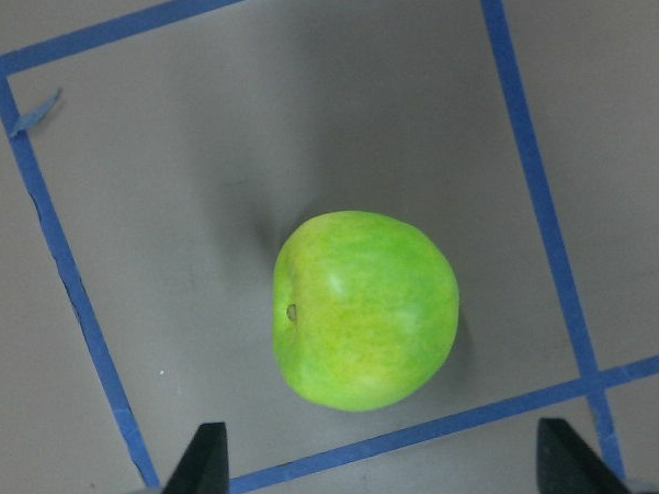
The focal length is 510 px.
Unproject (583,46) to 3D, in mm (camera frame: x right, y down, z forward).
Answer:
(121, -95, 240)

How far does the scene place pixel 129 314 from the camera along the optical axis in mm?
259

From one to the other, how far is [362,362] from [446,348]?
38 mm

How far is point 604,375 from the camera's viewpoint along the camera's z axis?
26.1 cm

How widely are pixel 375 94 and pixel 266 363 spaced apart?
0.475 feet

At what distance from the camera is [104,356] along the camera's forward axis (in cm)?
26.1

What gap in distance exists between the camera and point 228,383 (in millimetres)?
263

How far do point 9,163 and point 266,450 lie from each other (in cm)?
19.2

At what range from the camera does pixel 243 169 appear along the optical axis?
0.816 ft

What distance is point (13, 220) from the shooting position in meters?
0.252

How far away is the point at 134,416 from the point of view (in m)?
0.266

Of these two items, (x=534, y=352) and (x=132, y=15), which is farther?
(x=534, y=352)

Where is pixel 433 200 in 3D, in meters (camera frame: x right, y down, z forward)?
(0.051, -0.023, 0.250)

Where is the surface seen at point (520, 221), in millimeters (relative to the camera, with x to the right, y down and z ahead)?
(95, -13, 251)

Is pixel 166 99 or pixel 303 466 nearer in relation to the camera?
pixel 166 99

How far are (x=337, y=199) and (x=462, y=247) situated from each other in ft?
0.219

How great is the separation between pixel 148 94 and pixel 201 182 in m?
0.048

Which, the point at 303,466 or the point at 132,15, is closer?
the point at 132,15

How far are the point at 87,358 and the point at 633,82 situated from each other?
0.993 feet

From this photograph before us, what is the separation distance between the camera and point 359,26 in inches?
9.43

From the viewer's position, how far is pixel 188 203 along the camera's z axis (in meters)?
0.251
